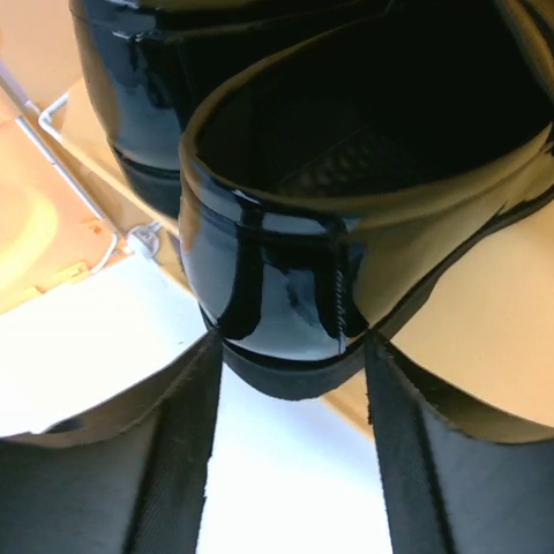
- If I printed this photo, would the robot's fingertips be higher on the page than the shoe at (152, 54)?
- No.
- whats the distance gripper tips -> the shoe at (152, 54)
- It's 10.6 centimetres.
